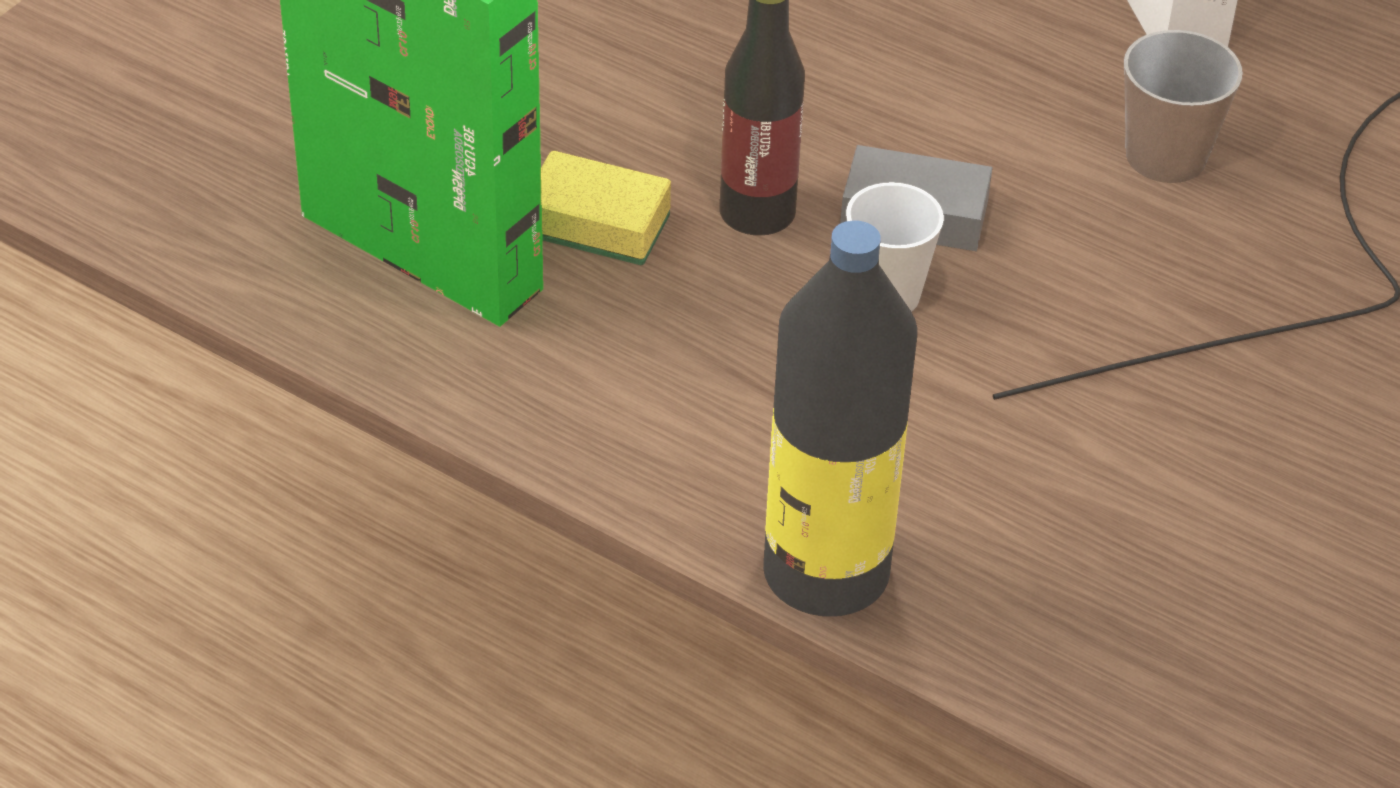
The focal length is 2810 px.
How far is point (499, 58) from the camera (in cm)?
192.5
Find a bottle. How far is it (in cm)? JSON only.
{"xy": [839, 431], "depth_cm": 178.3}
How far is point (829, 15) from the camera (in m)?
2.370
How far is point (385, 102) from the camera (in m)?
2.021
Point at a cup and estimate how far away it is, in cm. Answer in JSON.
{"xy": [1176, 102], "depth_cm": 215.9}
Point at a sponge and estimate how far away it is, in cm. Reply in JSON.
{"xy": [602, 207], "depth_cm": 214.1}
